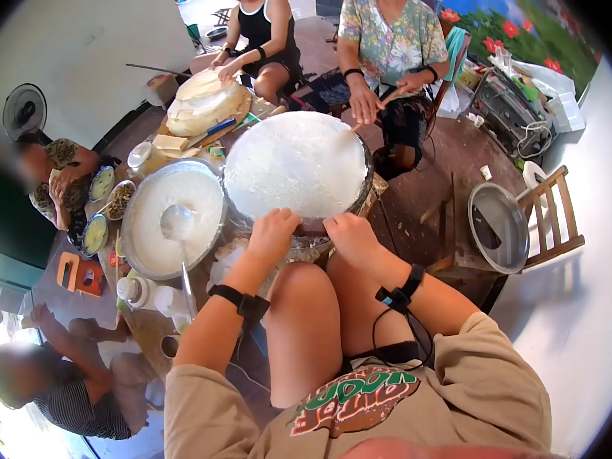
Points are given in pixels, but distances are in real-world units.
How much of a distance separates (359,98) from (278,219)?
44.7cm

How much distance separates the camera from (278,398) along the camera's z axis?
40.4 centimetres

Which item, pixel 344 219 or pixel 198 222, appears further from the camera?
pixel 198 222

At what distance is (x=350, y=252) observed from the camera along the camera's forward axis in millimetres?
389

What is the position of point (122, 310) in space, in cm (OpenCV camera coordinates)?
(-62.7, 27.4, 59.1)

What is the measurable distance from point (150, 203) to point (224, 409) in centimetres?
66.8

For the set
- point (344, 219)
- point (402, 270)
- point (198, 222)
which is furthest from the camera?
point (198, 222)

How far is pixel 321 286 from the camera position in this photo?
409 millimetres

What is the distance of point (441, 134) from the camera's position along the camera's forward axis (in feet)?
4.337

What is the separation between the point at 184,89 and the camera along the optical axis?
2.850ft

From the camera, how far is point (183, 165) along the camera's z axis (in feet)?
2.150

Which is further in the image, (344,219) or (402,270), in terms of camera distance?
(344,219)

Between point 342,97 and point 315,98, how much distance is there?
0.392ft

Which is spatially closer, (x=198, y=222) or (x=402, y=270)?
(x=402, y=270)

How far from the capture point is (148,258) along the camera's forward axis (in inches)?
22.64

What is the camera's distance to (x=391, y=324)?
483mm

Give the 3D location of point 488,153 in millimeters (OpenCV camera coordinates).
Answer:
(1290, -542, 1222)

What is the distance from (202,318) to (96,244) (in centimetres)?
74.0

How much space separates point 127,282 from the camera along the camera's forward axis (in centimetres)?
42.6

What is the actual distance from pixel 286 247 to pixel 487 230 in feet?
2.309

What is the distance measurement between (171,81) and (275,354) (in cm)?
222.3

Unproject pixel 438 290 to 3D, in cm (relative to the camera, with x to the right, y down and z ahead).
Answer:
(21.0, 9.2, 31.9)

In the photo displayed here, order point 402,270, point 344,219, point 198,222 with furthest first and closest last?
1. point 198,222
2. point 344,219
3. point 402,270
